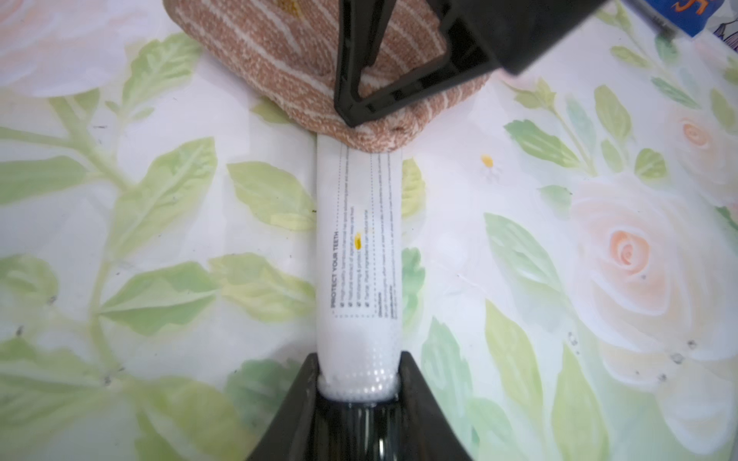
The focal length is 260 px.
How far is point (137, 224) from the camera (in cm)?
10.2
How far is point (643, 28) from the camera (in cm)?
25.1
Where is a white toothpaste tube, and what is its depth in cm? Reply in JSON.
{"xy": [359, 178], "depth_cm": 12.2}
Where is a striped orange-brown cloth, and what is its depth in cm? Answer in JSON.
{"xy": [273, 39], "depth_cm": 12.7}
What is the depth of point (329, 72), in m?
0.134
